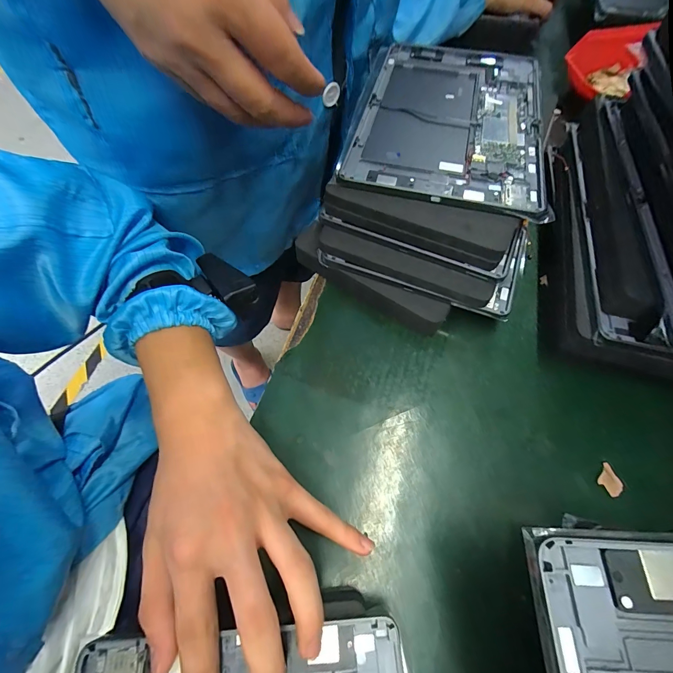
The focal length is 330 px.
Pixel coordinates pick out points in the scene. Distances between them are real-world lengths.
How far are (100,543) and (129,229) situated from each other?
289mm

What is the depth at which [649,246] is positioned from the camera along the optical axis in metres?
0.235

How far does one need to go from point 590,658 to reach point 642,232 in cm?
26.6

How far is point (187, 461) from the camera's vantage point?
201mm

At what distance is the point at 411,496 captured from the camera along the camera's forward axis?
0.239 m

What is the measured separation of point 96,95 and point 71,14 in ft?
0.202

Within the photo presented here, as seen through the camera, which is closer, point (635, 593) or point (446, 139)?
point (635, 593)

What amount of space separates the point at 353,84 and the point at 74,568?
514 mm

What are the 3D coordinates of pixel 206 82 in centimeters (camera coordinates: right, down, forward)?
(-7.4, -14.5, 18.9)

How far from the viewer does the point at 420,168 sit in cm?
28.3

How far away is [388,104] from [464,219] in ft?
0.540

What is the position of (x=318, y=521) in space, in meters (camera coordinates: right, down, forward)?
(-0.011, 0.116, 0.207)

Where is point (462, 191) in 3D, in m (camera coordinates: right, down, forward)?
(0.103, -0.118, 0.270)

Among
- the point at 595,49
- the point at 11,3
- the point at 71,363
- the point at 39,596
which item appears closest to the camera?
the point at 11,3

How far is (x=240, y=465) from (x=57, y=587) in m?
0.185

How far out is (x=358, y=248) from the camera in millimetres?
288

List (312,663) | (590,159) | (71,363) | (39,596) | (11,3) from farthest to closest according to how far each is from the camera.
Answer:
(71,363) > (590,159) > (39,596) > (11,3) > (312,663)

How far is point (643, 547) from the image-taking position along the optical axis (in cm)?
11.6

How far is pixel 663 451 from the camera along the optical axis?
0.235 metres

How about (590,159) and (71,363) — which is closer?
(590,159)

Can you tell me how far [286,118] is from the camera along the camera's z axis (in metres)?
0.213

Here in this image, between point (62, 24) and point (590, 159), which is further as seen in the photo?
point (590, 159)

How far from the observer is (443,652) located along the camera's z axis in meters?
0.197
